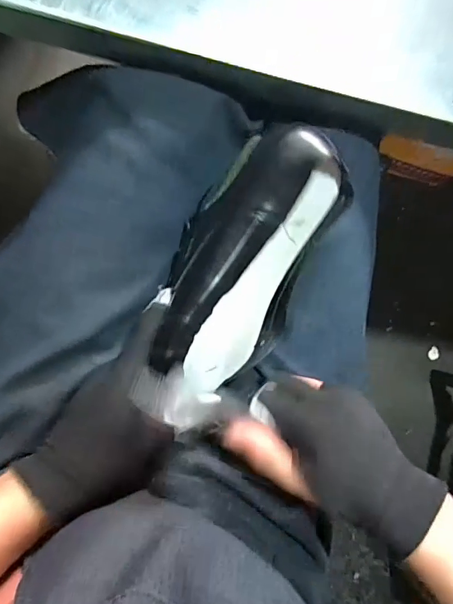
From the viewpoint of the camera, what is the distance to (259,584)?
0.961 ft

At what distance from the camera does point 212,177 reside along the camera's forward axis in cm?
36.4

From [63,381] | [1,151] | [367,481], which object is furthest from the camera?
[1,151]

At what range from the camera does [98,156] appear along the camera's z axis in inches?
13.34

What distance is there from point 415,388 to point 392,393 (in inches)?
2.49

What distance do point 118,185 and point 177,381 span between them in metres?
0.157

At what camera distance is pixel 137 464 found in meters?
0.300

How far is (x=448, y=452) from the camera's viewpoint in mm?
1143

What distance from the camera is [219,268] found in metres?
0.311

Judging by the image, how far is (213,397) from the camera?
349mm

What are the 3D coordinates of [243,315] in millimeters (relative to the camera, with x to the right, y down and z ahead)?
(13, 11, 341)

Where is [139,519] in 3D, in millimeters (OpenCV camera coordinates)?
(-54, 136, 274)

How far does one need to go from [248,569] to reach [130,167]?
0.980 ft

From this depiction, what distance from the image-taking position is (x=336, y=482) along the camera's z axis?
296 mm

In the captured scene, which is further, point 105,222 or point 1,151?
point 1,151

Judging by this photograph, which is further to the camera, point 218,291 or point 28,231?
point 28,231

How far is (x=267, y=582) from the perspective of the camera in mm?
299

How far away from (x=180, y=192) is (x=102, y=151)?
67 mm

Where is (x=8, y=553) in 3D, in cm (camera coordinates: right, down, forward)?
(-13.2, 15.2, 26.7)

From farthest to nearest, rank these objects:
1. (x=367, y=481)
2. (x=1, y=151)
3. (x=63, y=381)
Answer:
(x=1, y=151) → (x=63, y=381) → (x=367, y=481)

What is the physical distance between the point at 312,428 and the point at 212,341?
94mm

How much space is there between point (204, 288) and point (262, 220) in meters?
0.063
